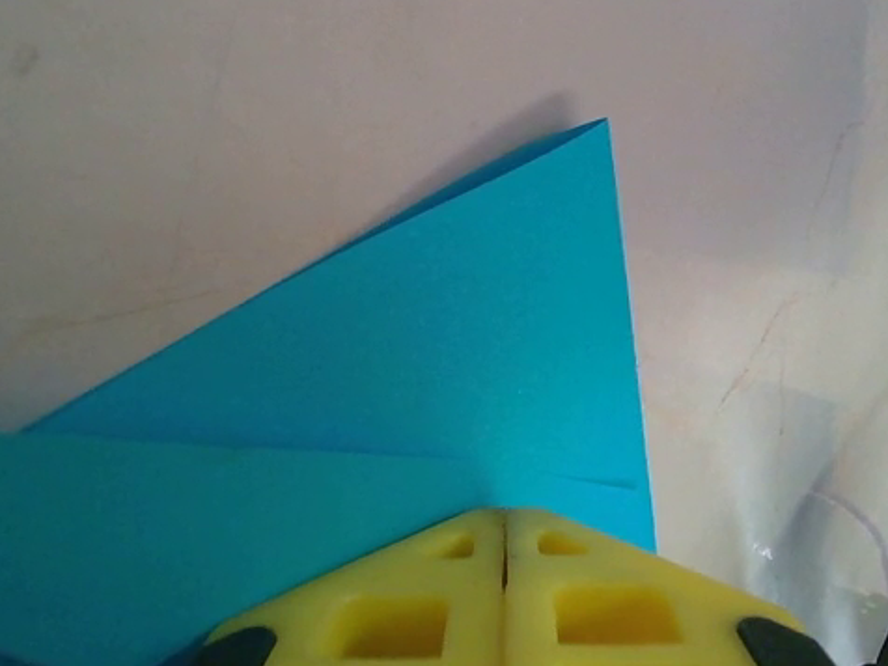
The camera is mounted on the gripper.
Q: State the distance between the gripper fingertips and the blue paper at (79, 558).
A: The separation between the fingertips and the blue paper at (79, 558) measures 2.0 inches.
